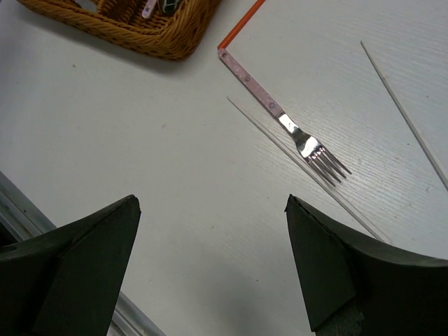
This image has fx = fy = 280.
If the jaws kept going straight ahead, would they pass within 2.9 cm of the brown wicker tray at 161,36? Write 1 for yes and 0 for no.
0
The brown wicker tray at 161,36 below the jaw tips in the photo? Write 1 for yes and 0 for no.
0
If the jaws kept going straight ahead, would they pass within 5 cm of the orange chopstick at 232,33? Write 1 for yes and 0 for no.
1
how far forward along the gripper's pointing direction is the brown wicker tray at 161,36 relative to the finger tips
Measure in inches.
around 8.8 in
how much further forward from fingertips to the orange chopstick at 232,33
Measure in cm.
around 26.8 cm
